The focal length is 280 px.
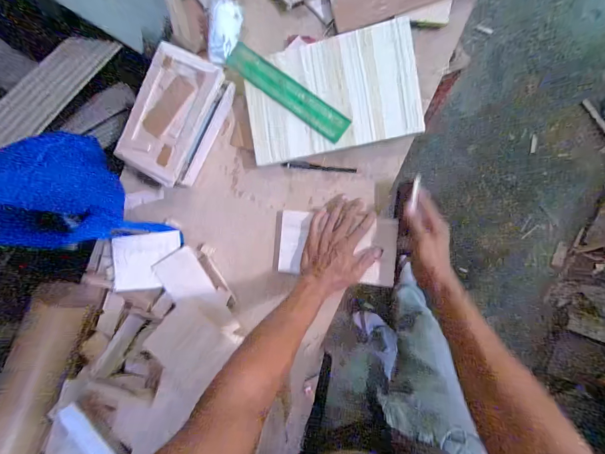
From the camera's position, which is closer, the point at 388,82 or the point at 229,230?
the point at 388,82

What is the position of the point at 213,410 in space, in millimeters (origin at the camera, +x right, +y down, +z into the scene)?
(-86, 175, 270)

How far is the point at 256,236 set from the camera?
55.2 centimetres

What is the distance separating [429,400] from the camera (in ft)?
1.706

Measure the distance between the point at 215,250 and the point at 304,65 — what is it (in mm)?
380

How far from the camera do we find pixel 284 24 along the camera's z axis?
0.540 m

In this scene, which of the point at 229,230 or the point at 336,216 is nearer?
the point at 336,216

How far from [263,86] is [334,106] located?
13.4 cm

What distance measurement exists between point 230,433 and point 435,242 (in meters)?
0.363

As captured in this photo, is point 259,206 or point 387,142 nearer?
point 387,142

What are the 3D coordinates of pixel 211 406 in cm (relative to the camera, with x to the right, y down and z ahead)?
(-8.7, 17.3, 27.1)

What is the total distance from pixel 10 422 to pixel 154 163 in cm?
61.6

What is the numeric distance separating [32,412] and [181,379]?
0.397 m

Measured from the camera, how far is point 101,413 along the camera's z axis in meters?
0.555

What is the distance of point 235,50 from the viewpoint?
0.518 meters

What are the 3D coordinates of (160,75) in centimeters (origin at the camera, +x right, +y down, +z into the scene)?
(-25.6, -27.2, 50.7)

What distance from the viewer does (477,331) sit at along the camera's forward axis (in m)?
0.360

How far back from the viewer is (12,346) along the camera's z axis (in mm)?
527

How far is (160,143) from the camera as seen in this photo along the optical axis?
0.512 m

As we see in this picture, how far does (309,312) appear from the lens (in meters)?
0.417

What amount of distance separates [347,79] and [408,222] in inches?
10.32
